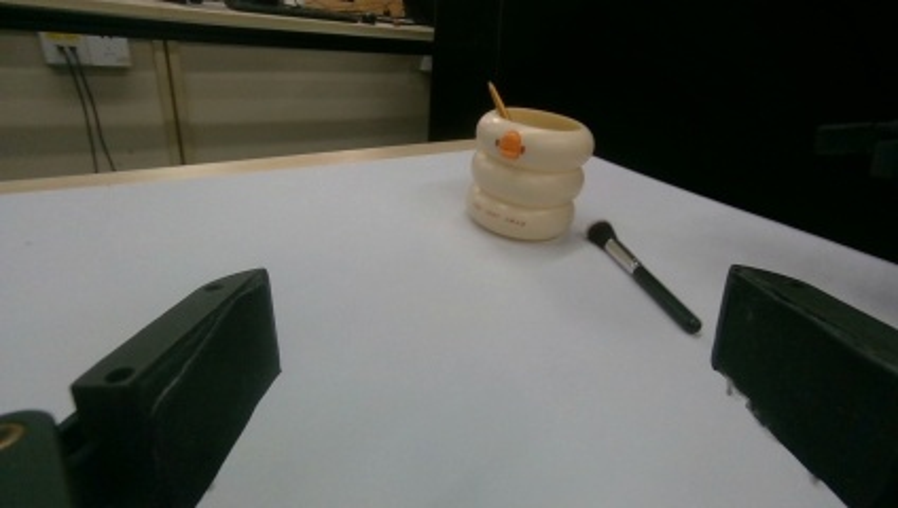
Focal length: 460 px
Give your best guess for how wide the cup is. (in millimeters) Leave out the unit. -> 100
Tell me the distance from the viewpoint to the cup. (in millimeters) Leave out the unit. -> 363
